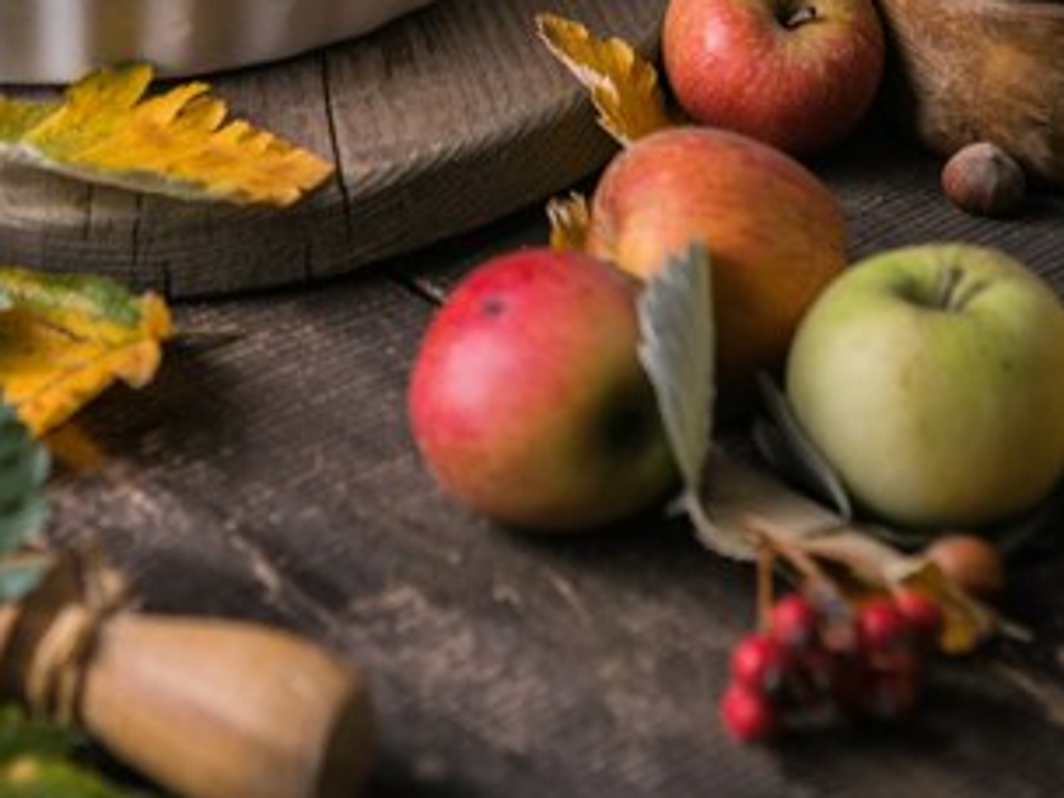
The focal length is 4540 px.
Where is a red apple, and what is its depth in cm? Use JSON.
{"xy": [540, 393], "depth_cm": 106.8}
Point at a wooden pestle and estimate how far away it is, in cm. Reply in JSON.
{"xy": [173, 698], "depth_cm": 100.1}
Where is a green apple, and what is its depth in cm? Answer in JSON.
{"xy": [939, 383], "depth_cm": 106.3}
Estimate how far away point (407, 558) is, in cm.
108.4
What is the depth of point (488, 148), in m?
1.193
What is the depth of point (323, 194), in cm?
117.4
